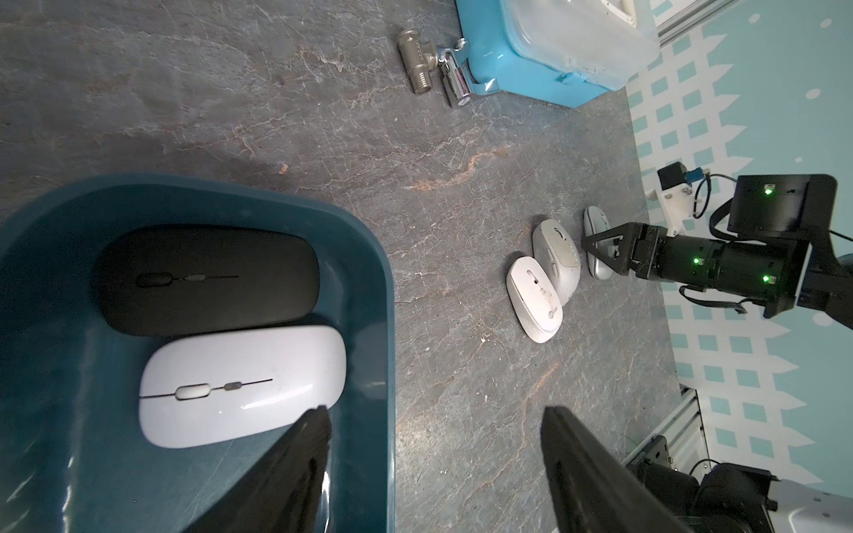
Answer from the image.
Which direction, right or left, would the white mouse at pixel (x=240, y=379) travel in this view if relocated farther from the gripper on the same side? left
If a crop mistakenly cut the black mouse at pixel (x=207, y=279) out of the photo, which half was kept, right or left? right
